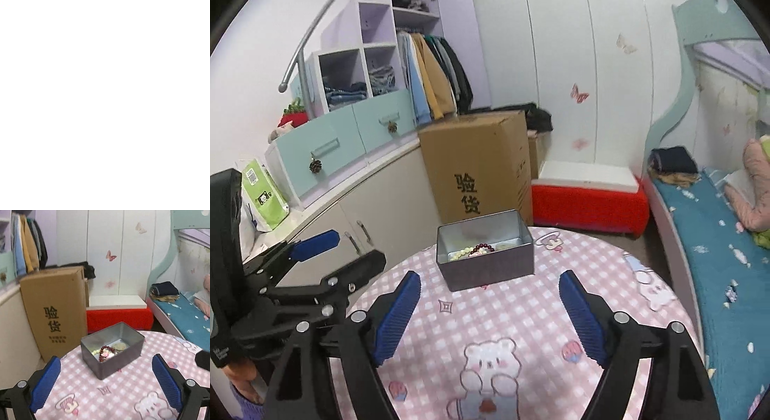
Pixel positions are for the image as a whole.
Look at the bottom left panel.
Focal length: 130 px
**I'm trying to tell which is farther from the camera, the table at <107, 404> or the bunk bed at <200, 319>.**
bunk bed

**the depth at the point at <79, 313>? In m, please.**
0.92

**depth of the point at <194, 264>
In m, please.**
1.46

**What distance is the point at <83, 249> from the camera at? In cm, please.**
132

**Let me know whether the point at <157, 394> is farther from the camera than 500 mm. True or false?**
False

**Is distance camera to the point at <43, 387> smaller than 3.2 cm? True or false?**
False

